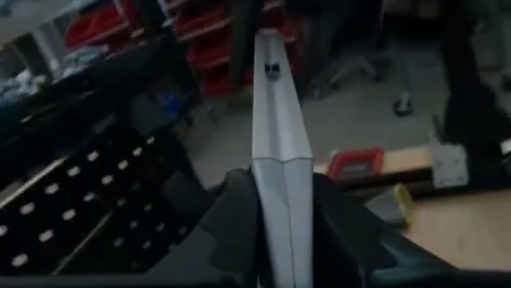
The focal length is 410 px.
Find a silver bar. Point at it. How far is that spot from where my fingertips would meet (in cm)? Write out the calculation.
Where the fingertips would meet: at (283, 194), depth ≈ 11.0 cm
Silver bar: at (281, 144), depth ≈ 10.3 cm
Ahead = object depth − fingertip depth = 10.3 − 11.0 = -0.7 cm
Right of the fingertips ≈ -0.1 cm
Down from the fingertips ≈ -1.4 cm
Straight-line distance = √(ahead² + right² + down²) = √((-0.7)² + (-0.1)² + (-1.4)²) = 1.6 cm
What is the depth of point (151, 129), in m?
0.53
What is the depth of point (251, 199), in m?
0.09
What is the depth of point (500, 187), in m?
0.64
